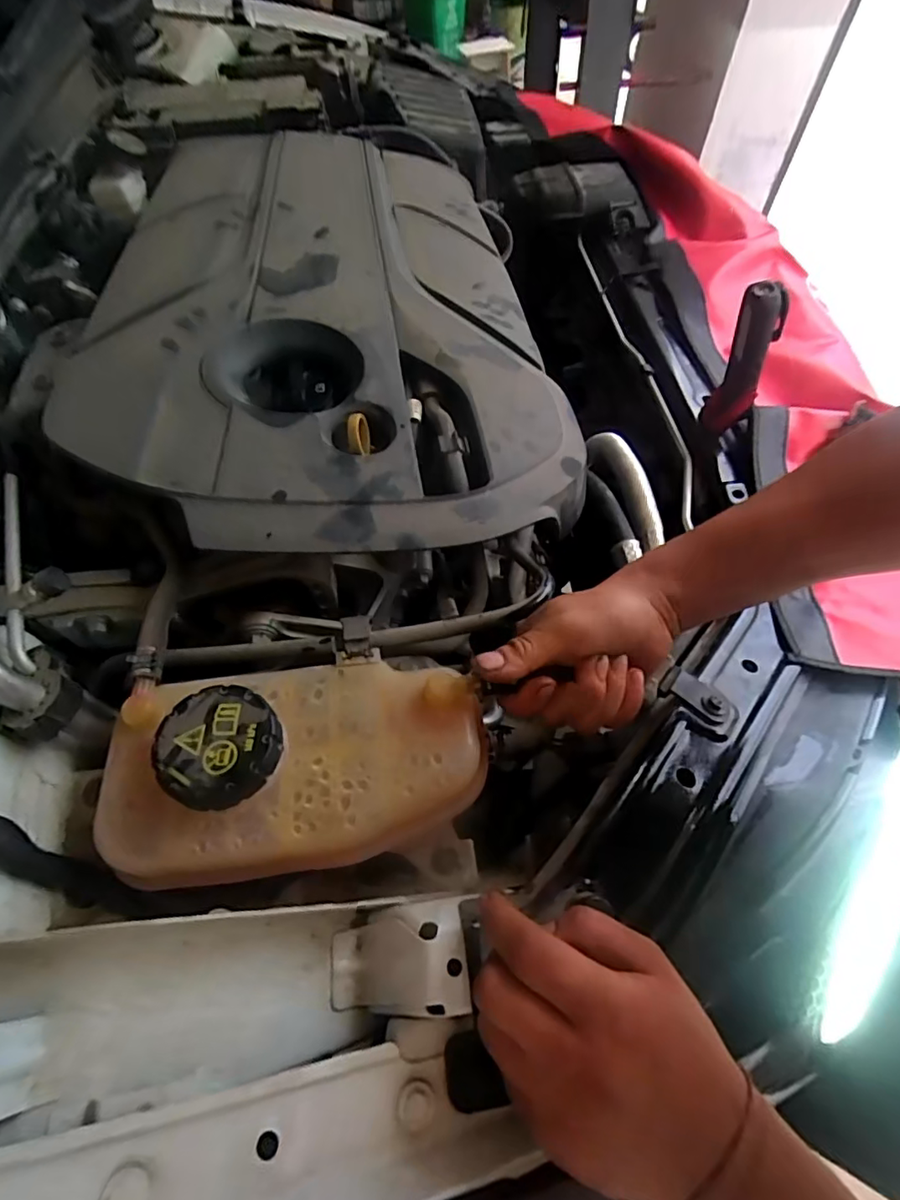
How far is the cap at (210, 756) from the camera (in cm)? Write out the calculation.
Edges: (151, 747), (284, 747)
Physical span ≈ 7.7 cm
Span in the image = 284 - 151 = 133 px
Focal length ≈ 540 px
Distance = focal length × physical span / span in the image = 540 × 7.7 / 133 = 31.3 cm
